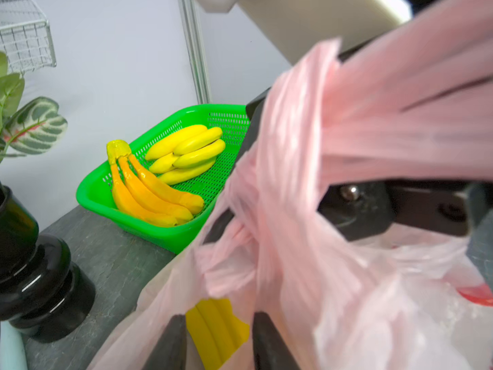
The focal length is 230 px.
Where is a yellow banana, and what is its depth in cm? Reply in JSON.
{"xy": [163, 147], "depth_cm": 47.6}
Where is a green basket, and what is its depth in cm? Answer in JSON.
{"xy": [222, 116], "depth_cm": 55.7}
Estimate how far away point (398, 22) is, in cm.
7.4
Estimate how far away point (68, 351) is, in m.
0.29
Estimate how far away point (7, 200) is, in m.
0.23
